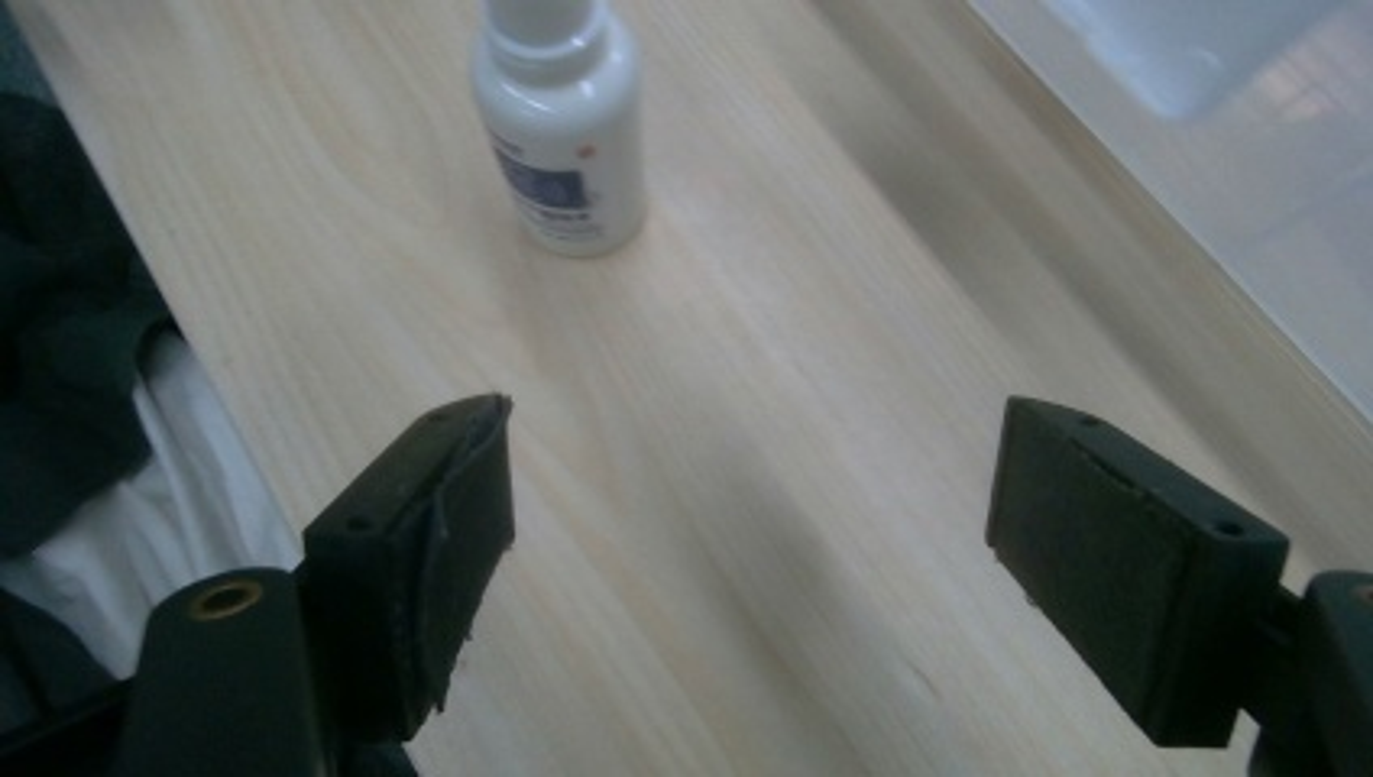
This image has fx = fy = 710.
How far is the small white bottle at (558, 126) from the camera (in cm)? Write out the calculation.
Real span ≈ 2.8 cm
Opposite edges: (485, 129), (641, 124)
Span in the image = √((641 - 485)² + (129 - 124)²) = 156 px
Distance from the camera = focal length · real span / span in the image = 710 · 2.8 / 156 = 12.7 cm
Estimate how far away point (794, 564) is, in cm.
15.1
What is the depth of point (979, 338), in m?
0.165
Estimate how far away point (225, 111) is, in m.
0.177
